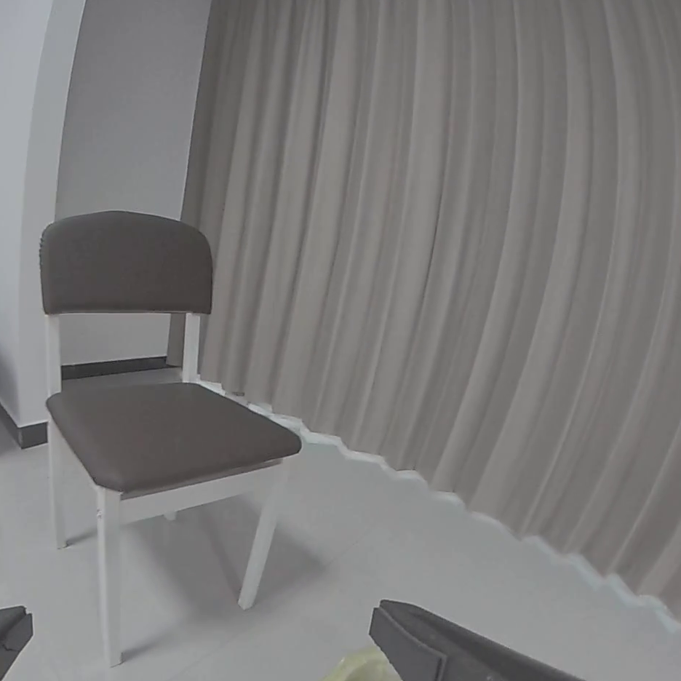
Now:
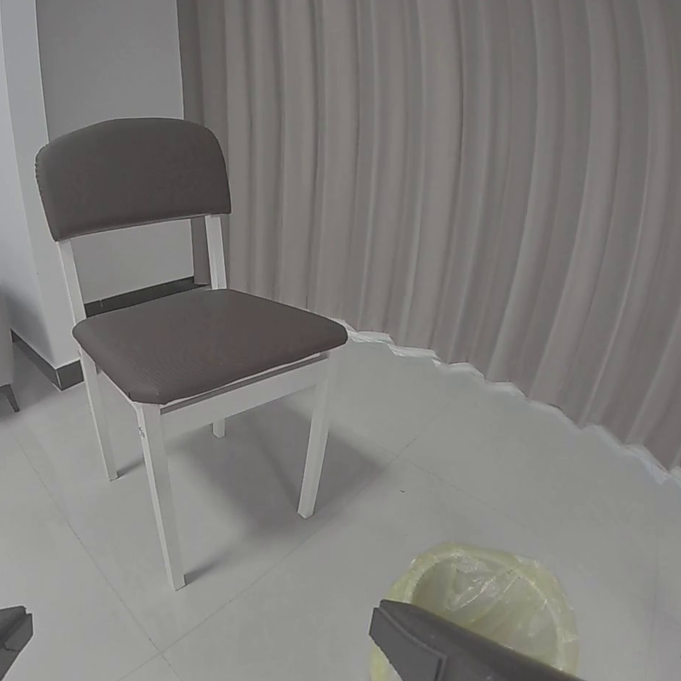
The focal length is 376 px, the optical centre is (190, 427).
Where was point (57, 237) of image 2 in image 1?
[47, 311]
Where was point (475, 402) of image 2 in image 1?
[418, 509]
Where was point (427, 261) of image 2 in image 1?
[386, 373]
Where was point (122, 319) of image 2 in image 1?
[95, 400]
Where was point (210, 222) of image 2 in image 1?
[190, 317]
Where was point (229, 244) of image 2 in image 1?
[205, 335]
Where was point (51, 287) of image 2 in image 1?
[30, 350]
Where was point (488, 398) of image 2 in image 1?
[431, 505]
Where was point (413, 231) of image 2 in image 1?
[376, 344]
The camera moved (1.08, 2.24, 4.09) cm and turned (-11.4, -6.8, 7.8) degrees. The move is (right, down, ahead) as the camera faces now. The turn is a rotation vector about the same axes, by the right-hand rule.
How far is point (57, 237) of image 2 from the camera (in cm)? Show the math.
Same point in image 1: (47, 311)
Lens distortion: too large to triangulate
Depth by eye ≈ 63.6 cm
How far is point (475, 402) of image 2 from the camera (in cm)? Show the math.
Same point in image 1: (418, 509)
Lens distortion: too large to triangulate
Depth by eye ≈ 115.5 cm
